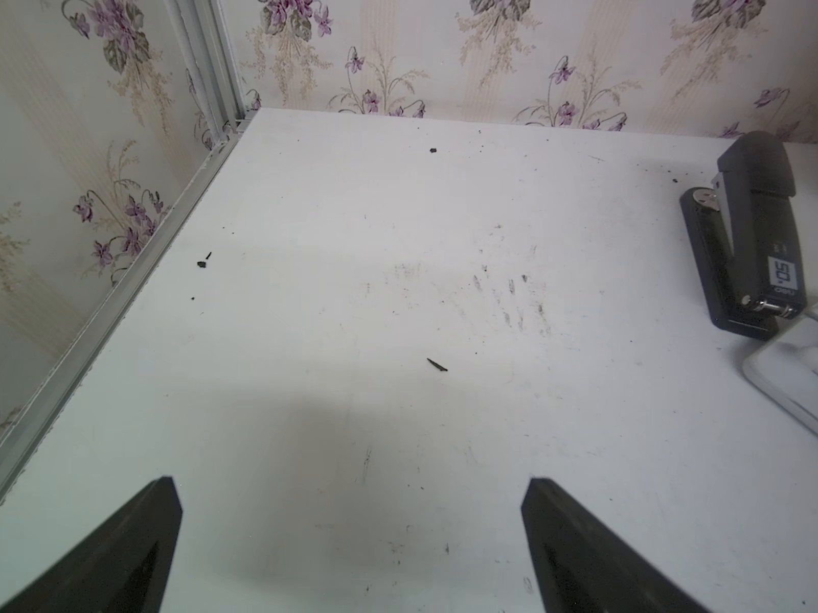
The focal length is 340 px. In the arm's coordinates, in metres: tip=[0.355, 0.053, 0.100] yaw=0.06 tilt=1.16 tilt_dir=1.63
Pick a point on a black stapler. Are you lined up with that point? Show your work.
Black stapler: at (741, 224)
Spot straight below the gripper: (365, 542)
Error right in the image ~ 0.265 m
Error up in the image ~ 0.167 m
Image right, in the arm's axes = (cos(yaw), sin(yaw)) = (cos(0.06), sin(0.06)) = (0.998, 0.060)
Image up, in the arm's axes = (-sin(yaw), cos(yaw)) = (-0.060, 0.998)
Move = error right * image right + error up * image up = 0.265 * (0.998, 0.060) + 0.167 * (-0.060, 0.998) = (0.254, 0.183) m
Target = tip + move = (0.355, 0.053) + (0.254, 0.183) = (0.609, 0.236) m
Length of the move = sqrt(0.254**2 + 0.183**2) = 0.313 m
Lined up (within 0.02 m)? 0.313 >= 0.02, so no
